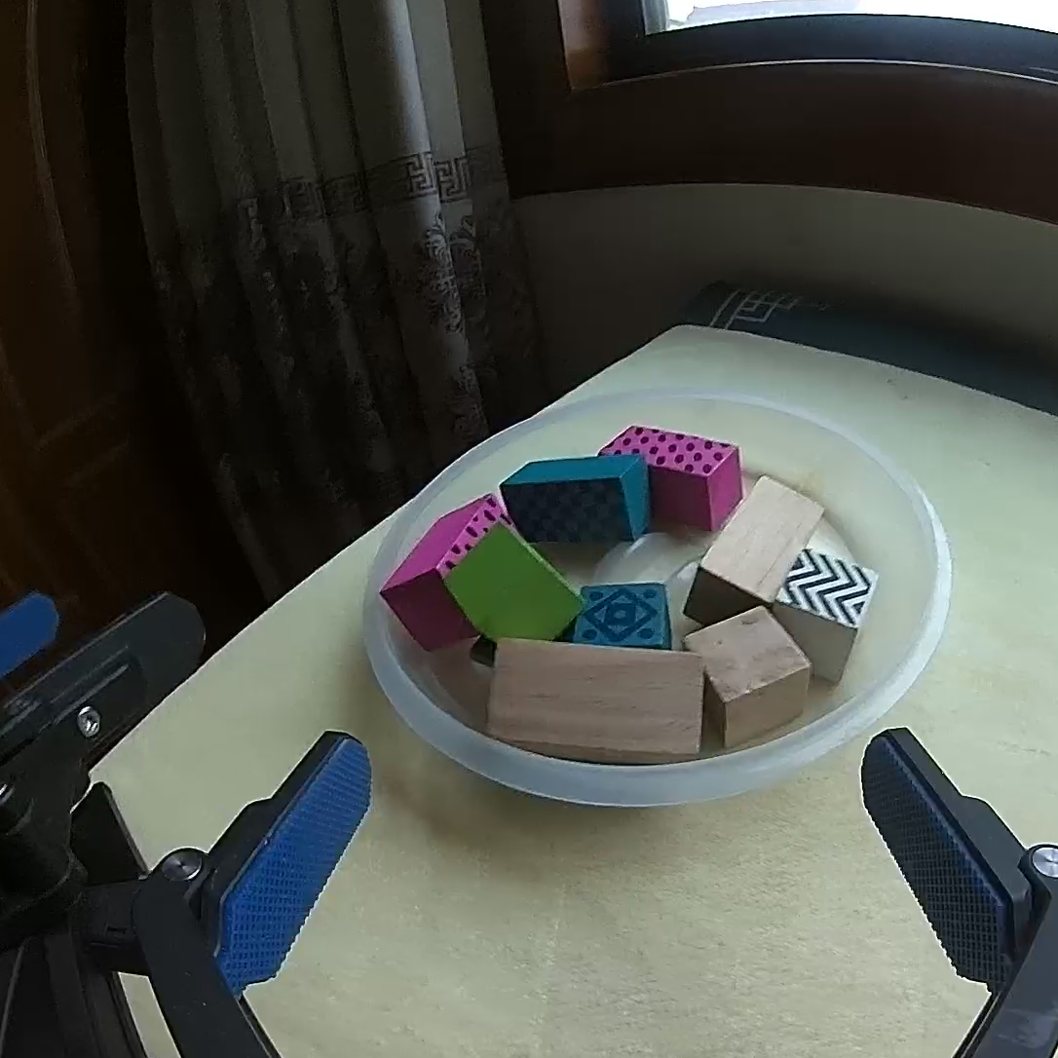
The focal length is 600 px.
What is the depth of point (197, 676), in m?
0.20
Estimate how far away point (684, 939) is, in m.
0.13
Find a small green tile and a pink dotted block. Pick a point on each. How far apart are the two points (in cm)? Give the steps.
Small green tile: pixel (505, 585), depth: about 18.2 cm
Pink dotted block: pixel (694, 476), depth: about 22.8 cm
Gap across the image: about 7.5 cm
Depth gap = 22.8 - 18.2 = 4.6 cm
Distance = sqrt(gap across the image^2 + depth gap^2) = sqrt(7.5^2 + 4.6^2) = 8.8 cm
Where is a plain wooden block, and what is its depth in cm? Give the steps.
Location: (742, 568)
Opposite edges: (715, 538), (784, 578)
Size in pixels = sqrt((784 - 715)^2 + (578 - 538)^2) = 80 px
Actual size: about 2.7 cm
Depth = focal length * actual size / size in pixels = 600 * 2.7 / 80 = 20.2 cm
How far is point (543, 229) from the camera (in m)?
0.55
